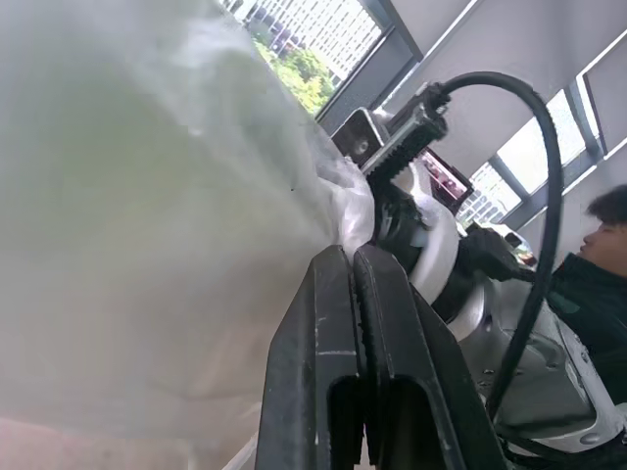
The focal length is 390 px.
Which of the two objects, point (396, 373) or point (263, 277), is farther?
point (263, 277)

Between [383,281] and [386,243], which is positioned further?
[386,243]

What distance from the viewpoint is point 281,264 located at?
9.6cm

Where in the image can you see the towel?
(138, 187)

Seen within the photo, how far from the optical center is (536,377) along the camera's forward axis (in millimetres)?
197

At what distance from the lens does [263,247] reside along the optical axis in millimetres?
93

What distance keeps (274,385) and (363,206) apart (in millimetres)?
55

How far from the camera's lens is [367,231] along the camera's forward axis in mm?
95

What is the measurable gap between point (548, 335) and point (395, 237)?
10.7cm

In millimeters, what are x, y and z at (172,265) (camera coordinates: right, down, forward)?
(-32, 7, 88)

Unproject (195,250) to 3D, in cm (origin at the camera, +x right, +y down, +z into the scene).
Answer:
(-2.7, 0.3, 8.8)

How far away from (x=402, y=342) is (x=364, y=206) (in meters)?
0.047

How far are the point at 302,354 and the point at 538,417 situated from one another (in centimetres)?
20.4

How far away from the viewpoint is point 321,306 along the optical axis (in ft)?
0.231

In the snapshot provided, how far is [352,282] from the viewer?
0.262 ft

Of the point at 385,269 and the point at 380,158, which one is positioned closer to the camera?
the point at 385,269

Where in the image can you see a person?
(598,265)

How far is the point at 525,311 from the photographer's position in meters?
0.151

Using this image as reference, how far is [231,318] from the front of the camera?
0.095 m
